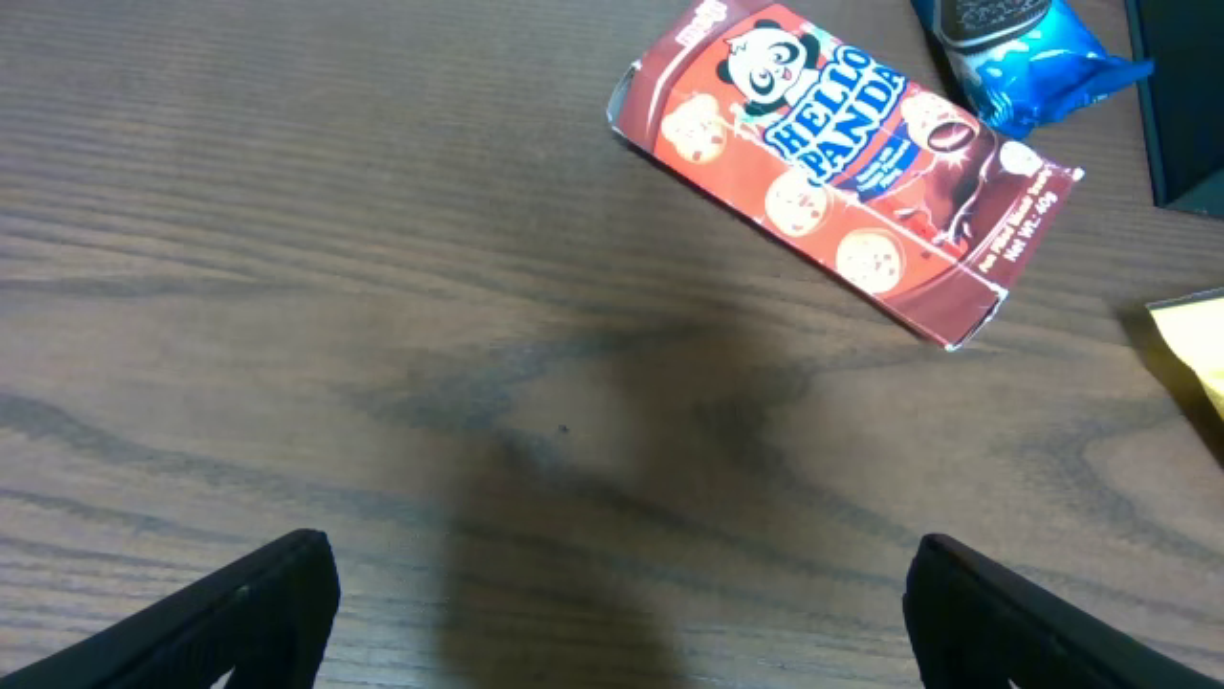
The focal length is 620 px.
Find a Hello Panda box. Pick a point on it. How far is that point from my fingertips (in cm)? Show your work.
Where the fingertips would meet: at (611, 566), depth ~ 9.5 cm
Hello Panda box: at (903, 194), depth ~ 19.5 cm
Ahead = object depth - fingertip depth = 19.5 - 9.5 = 10.0 cm
Right of the fingertips ~ 9.1 cm
Down from the fingertips ~ -8.2 cm
Straight-line distance = sqrt(ahead**2 + right**2 + down**2) = sqrt(10.0**2 + 9.1**2 + (-8.2)**2) = 15.8 cm
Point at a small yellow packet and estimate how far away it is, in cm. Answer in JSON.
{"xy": [1188, 316], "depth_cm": 20.9}
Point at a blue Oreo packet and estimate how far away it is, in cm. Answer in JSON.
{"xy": [1035, 66], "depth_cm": 22.3}
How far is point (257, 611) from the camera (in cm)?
7.8
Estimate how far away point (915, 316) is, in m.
0.202
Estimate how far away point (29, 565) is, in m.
0.181
